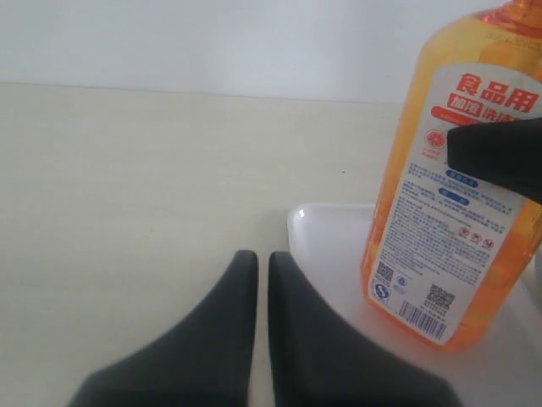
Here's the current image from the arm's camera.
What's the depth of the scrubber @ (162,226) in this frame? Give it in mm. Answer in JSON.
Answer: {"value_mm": null}
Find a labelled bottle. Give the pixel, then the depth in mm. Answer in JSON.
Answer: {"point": [457, 213], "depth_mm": 231}
